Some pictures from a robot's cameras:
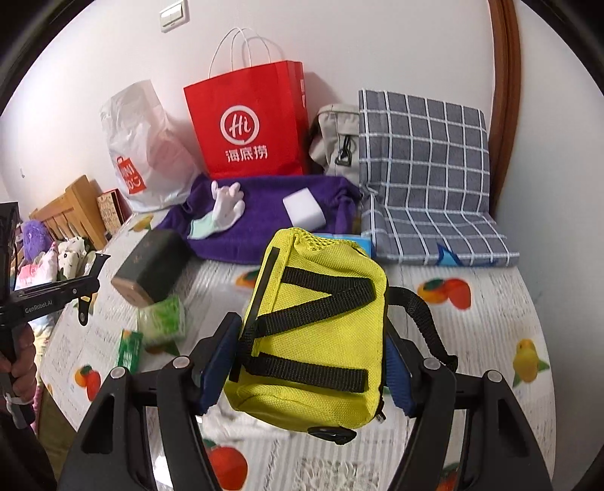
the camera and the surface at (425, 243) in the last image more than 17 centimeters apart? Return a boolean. true
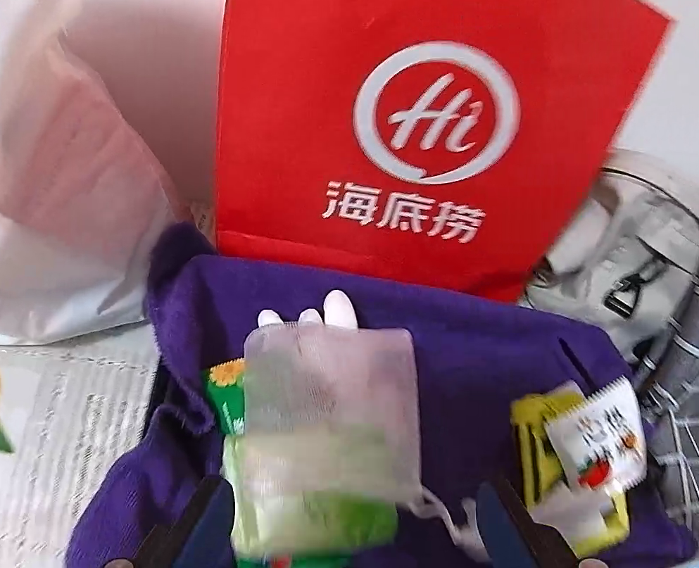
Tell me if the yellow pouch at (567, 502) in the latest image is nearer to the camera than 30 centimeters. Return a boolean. true
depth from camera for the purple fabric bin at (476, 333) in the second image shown 30.8 centimeters
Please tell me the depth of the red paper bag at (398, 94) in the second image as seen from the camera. 20.5 centimeters
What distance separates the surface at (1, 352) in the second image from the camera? 22.3 centimeters
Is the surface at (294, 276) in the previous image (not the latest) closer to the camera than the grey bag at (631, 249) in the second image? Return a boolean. true
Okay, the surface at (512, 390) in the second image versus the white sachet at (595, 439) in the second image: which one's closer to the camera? the white sachet at (595, 439) in the second image
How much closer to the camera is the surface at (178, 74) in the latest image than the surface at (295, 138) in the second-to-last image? 12.3 centimeters
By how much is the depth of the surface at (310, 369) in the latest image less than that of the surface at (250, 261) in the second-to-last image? 11.1 centimeters
